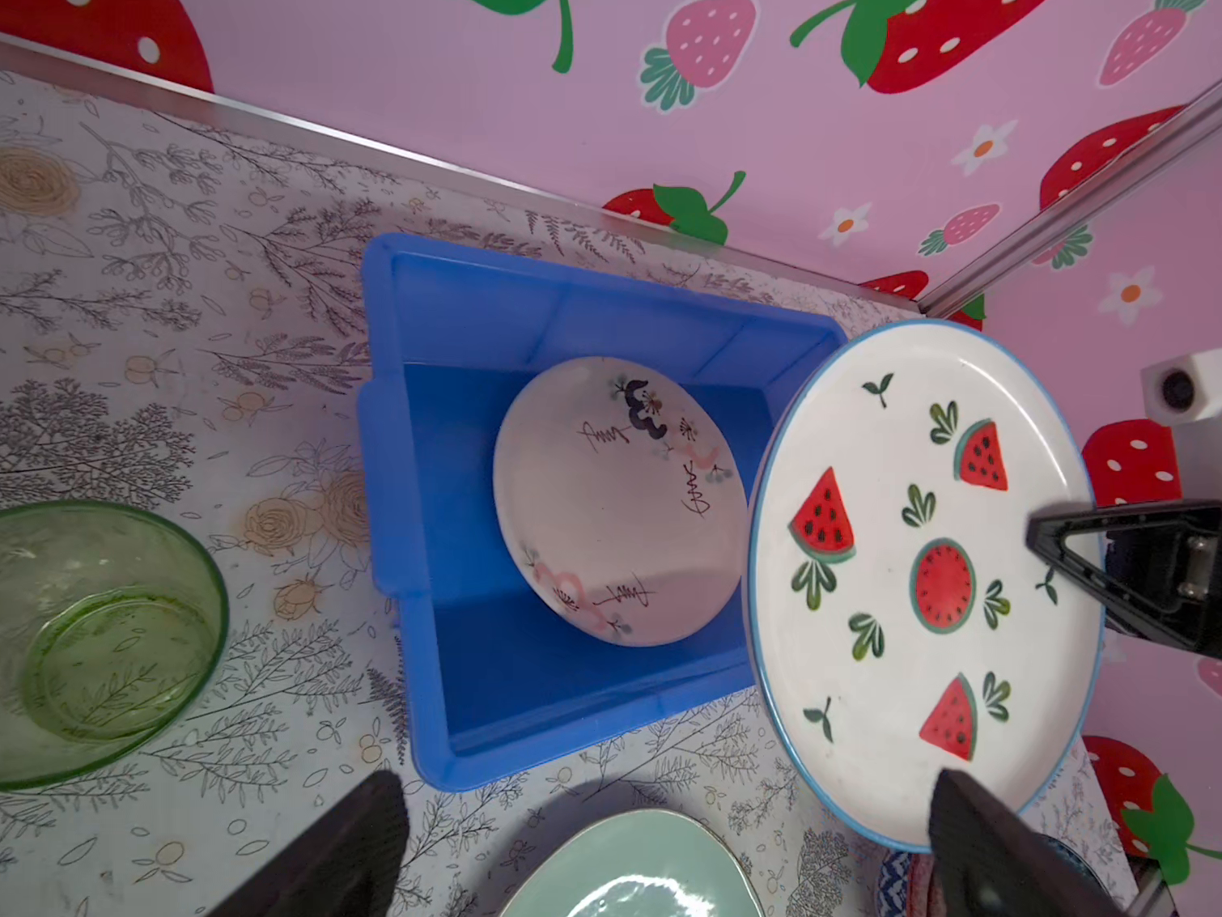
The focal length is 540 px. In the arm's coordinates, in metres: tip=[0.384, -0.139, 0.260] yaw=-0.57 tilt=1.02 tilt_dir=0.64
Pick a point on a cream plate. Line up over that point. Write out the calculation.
Cream plate: at (617, 500)
Where the gripper would land: (468, 791)
Gap right in the picture ~ 0.089 m
Gap up in the picture ~ 0.166 m
Picture right, in the arm's axes = (cos(yaw), sin(yaw)) = (cos(-0.57), sin(-0.57)) = (0.842, -0.540)
Picture up, in the arm's axes = (-sin(yaw), cos(yaw)) = (0.540, 0.842)
Move = gap right * picture right + gap up * picture up = 0.089 * (0.842, -0.540) + 0.166 * (0.540, 0.842) = (0.165, 0.092) m
Target = tip + move = (0.384, -0.139) + (0.165, 0.092) = (0.549, -0.047) m
Length of the move = sqrt(0.165**2 + 0.092**2) = 0.189 m
Lined up before the move (within 0.02 m)? 0.189 >= 0.02, so no
